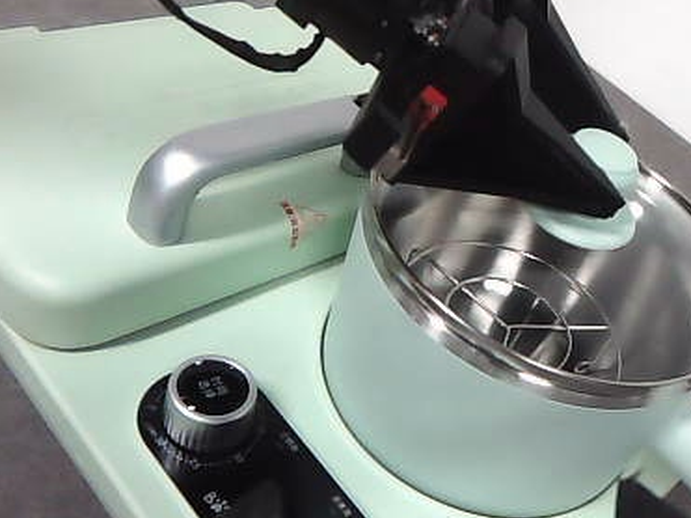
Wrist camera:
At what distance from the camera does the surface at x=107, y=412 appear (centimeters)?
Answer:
32.9
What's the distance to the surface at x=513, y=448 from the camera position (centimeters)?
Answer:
29.8
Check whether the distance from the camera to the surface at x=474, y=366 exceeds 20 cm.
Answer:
Yep
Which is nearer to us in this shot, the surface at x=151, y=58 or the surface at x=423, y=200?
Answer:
surface at x=423, y=200
